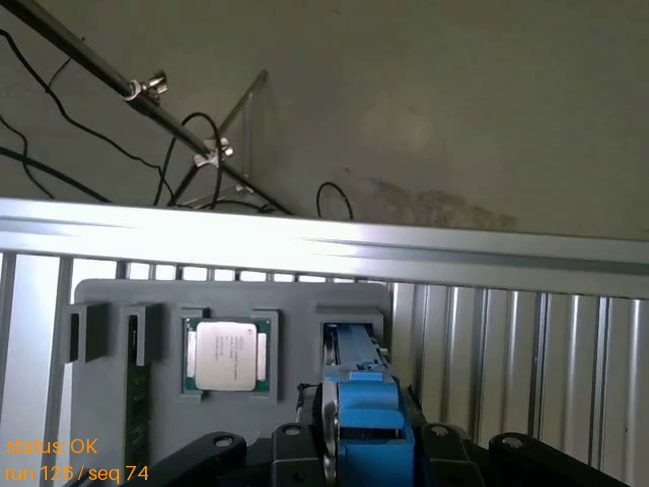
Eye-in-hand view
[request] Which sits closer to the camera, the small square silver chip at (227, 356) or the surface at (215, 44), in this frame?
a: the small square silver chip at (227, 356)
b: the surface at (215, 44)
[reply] a: the small square silver chip at (227, 356)
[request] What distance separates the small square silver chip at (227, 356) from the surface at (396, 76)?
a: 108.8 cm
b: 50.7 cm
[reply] a: 108.8 cm
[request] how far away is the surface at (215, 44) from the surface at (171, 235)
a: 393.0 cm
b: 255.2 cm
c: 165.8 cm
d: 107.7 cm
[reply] d: 107.7 cm
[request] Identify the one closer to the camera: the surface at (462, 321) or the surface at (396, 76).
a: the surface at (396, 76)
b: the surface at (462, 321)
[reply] b: the surface at (462, 321)
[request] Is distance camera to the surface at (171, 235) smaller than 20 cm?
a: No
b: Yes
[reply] a: No
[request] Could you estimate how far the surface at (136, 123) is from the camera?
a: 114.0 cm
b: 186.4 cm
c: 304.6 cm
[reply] a: 114.0 cm
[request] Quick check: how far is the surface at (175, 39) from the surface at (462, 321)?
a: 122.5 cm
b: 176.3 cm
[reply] a: 122.5 cm
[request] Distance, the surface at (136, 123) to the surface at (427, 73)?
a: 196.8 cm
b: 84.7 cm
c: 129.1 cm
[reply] b: 84.7 cm
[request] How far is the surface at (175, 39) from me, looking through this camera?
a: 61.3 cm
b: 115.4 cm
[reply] b: 115.4 cm
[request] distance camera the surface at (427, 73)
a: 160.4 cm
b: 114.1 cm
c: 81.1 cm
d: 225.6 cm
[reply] b: 114.1 cm
